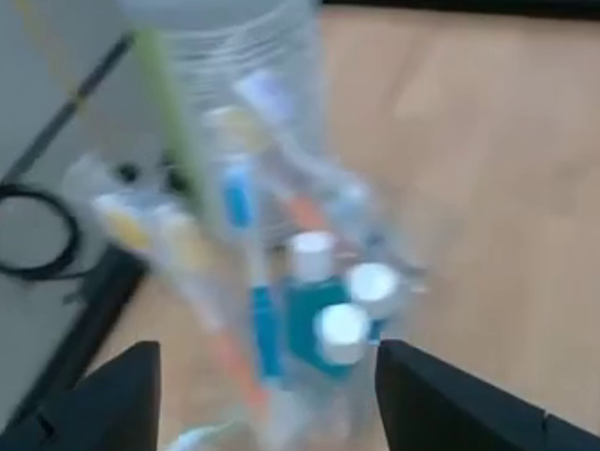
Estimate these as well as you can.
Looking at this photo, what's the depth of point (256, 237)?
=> 24.9 cm
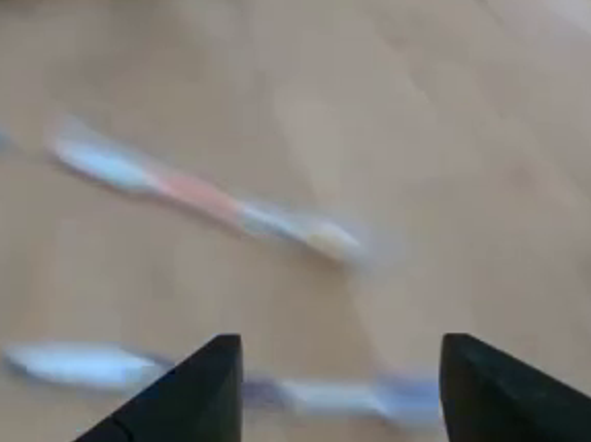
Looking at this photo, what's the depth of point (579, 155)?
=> 37.3 cm
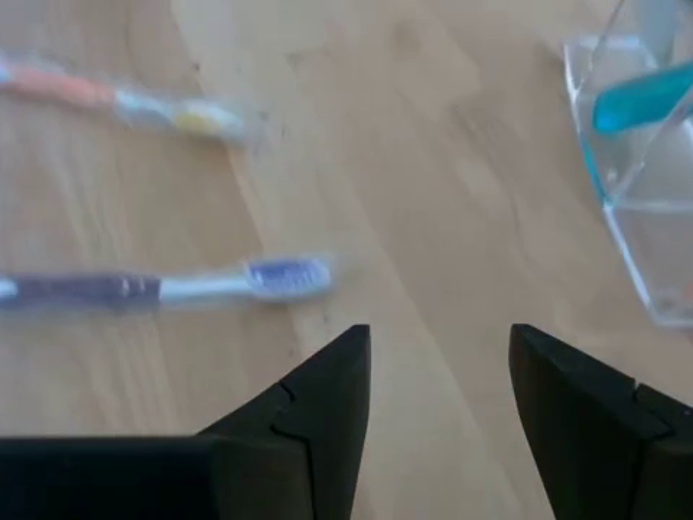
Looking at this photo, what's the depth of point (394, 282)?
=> 18.7 cm
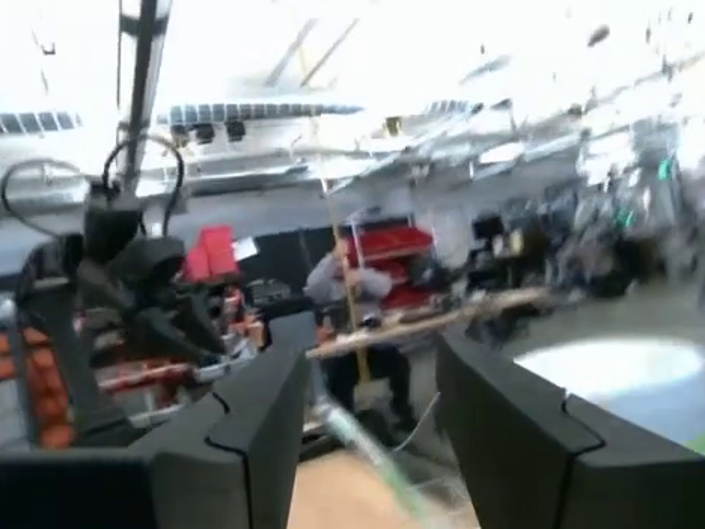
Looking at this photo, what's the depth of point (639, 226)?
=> 499.1 cm
